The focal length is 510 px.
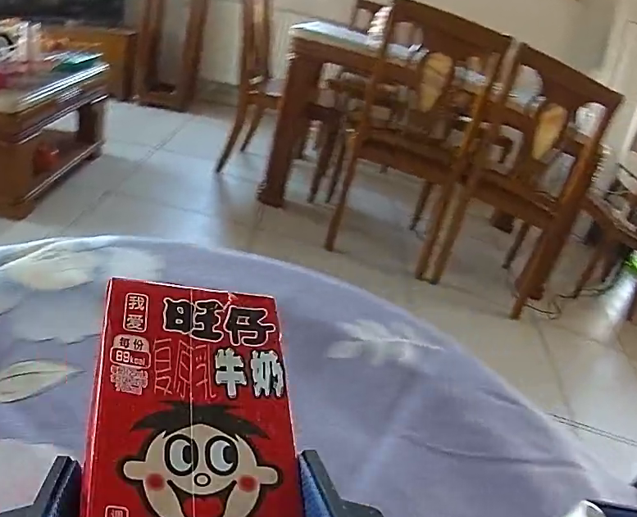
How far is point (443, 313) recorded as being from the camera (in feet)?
6.10

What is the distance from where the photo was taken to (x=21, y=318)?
0.791 feet

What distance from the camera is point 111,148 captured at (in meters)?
2.33

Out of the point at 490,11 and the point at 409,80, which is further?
the point at 490,11

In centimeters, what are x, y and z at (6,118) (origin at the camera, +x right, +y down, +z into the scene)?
(-96.3, -50.1, 138.1)

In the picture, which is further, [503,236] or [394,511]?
[503,236]

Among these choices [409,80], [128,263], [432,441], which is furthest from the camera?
[409,80]

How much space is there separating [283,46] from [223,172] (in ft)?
4.15

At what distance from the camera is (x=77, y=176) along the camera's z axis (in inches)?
78.11

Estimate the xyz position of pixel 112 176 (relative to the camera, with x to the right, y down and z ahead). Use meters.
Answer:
(-0.865, -0.376, 2.051)

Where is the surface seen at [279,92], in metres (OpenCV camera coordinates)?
(-0.140, -0.724, 2.139)

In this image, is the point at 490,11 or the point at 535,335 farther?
the point at 490,11

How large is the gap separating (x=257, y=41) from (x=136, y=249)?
7.224 ft

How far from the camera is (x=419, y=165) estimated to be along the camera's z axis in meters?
1.90

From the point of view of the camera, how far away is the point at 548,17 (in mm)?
3119

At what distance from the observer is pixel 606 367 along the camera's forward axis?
6.548 feet

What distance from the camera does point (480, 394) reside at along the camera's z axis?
11.70 inches

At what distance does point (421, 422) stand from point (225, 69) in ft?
11.00

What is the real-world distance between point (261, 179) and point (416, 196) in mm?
911

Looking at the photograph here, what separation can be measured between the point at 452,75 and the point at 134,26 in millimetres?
2321

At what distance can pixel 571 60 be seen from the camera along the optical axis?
10.621 feet

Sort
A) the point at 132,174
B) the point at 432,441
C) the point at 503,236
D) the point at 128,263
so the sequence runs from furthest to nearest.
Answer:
the point at 503,236 > the point at 132,174 > the point at 128,263 > the point at 432,441
